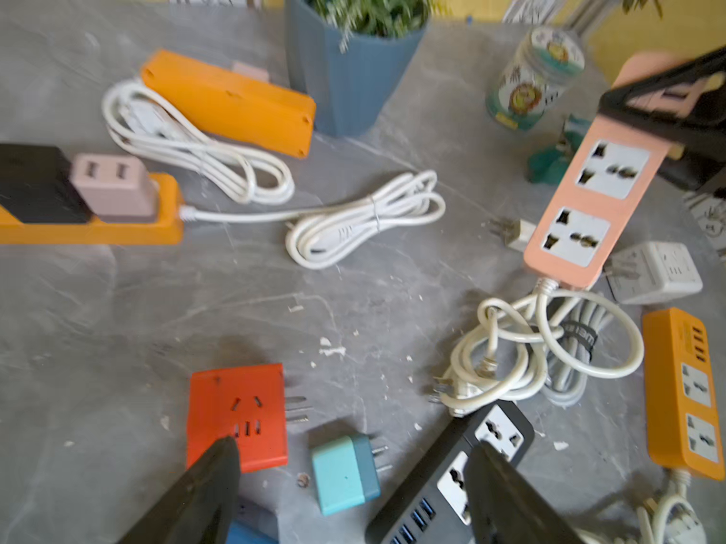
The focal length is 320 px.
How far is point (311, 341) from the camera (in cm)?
28.6
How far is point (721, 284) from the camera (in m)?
0.441
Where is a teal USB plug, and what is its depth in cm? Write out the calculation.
Pixel: (346, 469)
Endpoints: (314, 480), (376, 467)
Apparent size = √((376 - 314)² + (480 - 467)²) = 63 px
Actual size ≈ 4.6 cm
Depth = focal length · actual size / apparent size = 320 · 4.6 / 63 = 23.4 cm
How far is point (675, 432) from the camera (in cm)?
31.1
